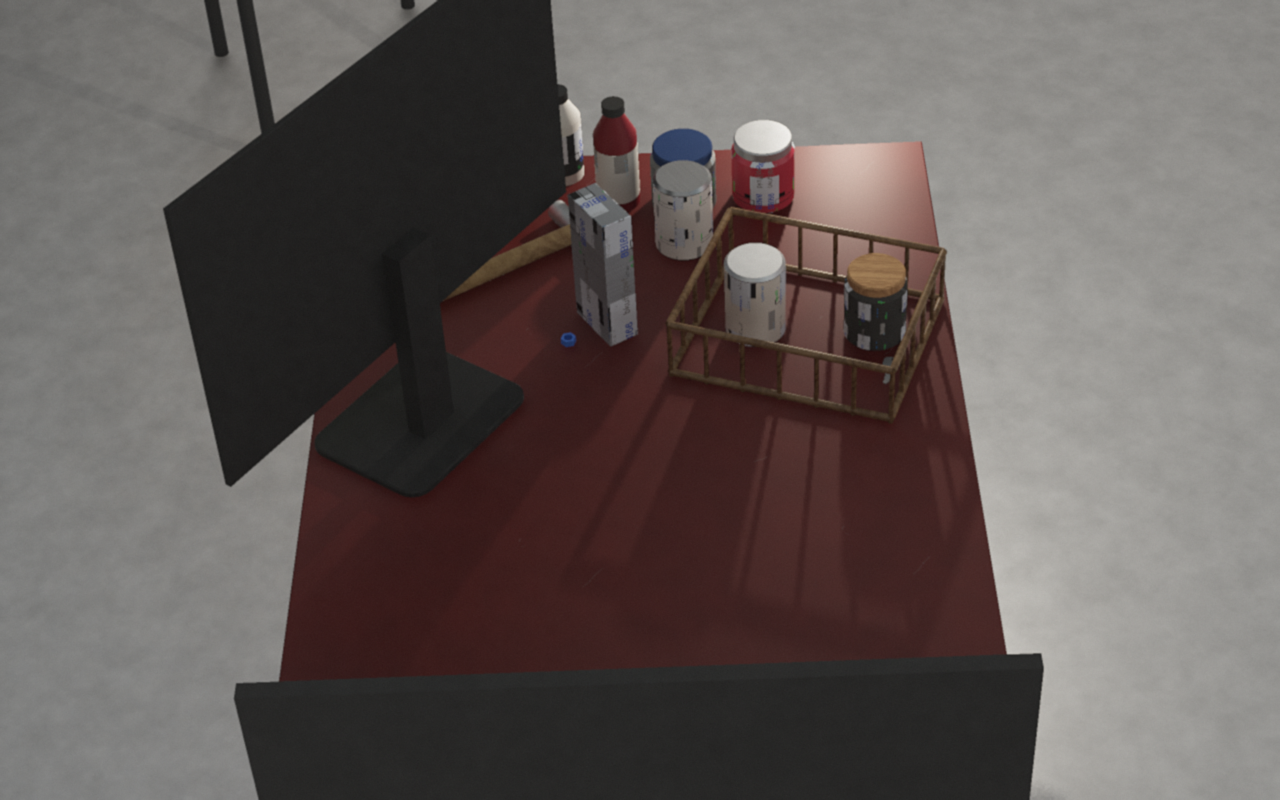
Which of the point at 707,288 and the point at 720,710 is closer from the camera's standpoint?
the point at 720,710

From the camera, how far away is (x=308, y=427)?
3789 mm

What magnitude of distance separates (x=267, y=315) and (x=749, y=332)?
65.5cm

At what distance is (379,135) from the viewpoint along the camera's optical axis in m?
2.532

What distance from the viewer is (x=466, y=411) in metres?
2.819

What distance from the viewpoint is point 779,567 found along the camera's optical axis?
2623 mm

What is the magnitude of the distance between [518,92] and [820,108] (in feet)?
5.631

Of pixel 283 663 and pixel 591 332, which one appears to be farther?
pixel 591 332

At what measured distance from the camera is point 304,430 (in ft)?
12.415

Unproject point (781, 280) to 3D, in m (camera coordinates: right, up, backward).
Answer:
(0.170, 0.144, -2.842)

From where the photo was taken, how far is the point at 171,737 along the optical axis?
10.919ft

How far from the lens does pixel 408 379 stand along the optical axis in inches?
107.57

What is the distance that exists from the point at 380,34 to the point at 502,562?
86.07 inches

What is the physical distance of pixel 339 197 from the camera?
251.3 cm

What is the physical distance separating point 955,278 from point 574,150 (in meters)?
1.075

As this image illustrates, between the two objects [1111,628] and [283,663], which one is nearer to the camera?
[283,663]

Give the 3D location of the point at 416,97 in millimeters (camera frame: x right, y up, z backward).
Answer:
(-242, 328, -2563)
